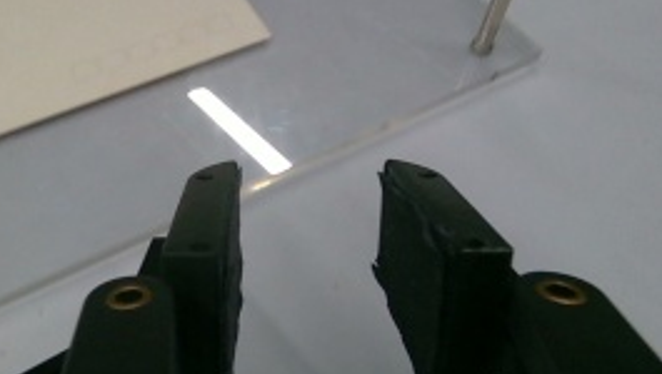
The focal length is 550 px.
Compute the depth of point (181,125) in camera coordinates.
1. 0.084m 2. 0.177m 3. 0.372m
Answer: 2.
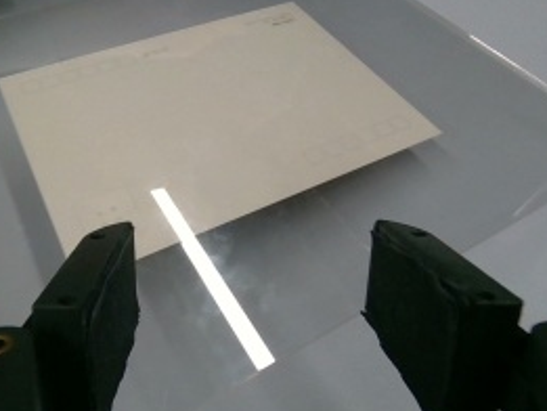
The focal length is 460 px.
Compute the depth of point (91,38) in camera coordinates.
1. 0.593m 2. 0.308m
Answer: 2.
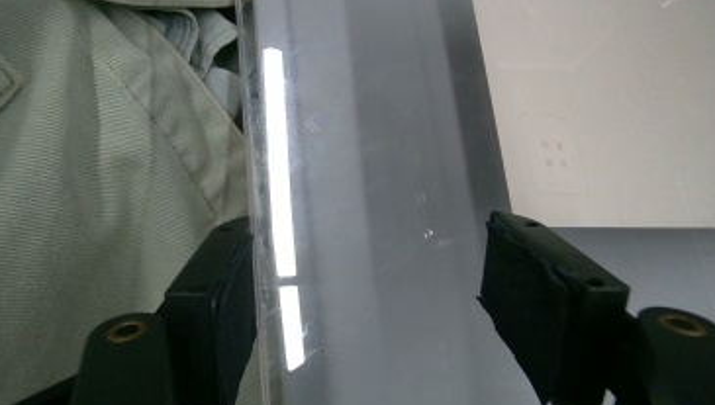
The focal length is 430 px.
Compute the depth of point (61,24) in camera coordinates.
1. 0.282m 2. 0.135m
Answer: 2.
